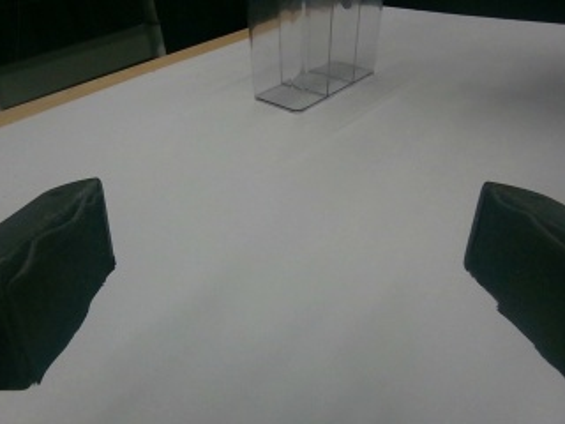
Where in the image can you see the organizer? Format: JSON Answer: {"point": [316, 48]}
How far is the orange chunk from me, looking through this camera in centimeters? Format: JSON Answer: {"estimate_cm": null}
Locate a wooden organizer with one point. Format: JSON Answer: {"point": null}
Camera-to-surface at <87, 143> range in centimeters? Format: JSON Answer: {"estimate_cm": 32.3}
